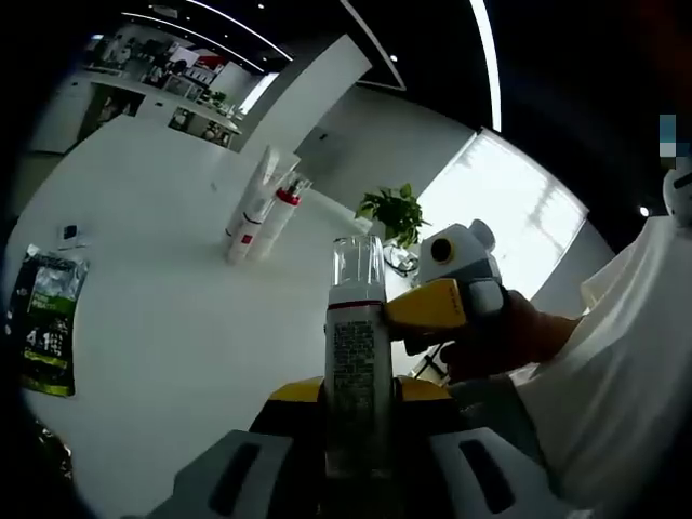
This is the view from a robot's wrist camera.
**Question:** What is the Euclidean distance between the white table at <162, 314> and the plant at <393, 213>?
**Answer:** About 44.6 inches.

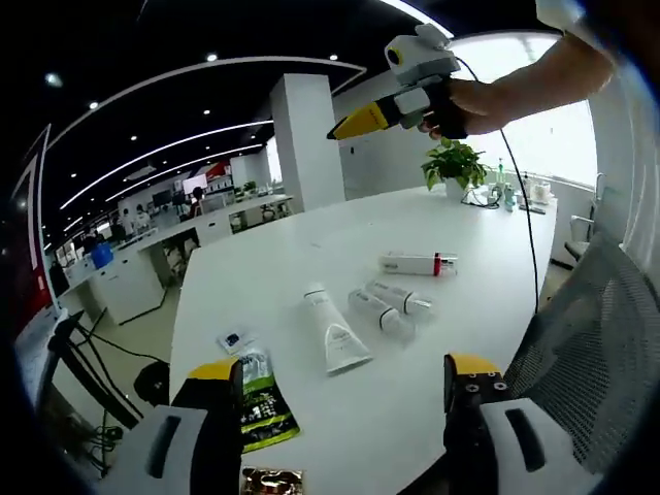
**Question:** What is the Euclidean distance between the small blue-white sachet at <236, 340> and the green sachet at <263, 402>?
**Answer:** About 5.5 inches.

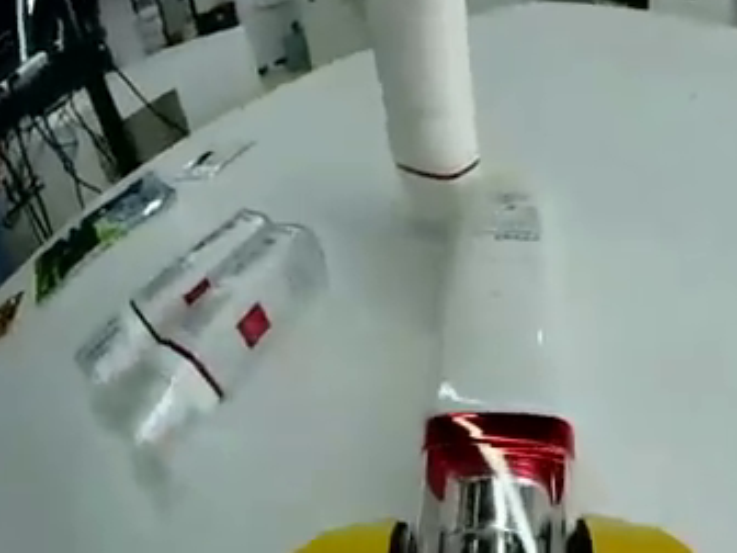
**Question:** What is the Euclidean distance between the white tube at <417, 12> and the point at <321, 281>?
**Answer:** About 5.1 inches.

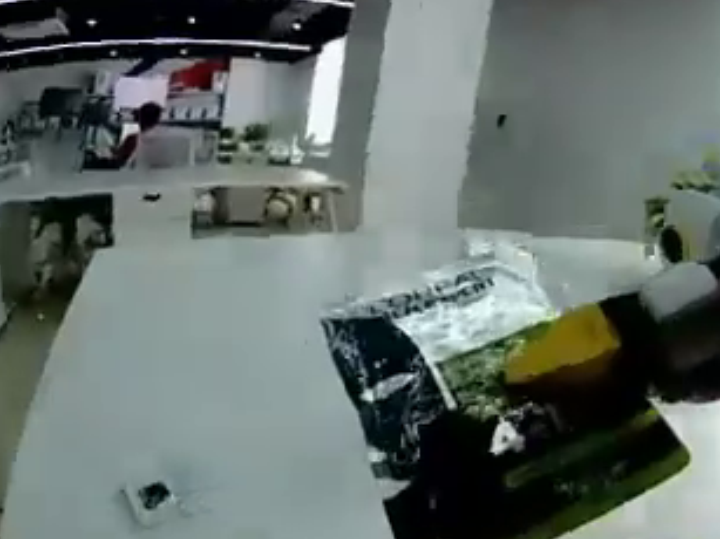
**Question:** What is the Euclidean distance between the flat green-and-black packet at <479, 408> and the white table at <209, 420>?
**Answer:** About 12.7 inches.

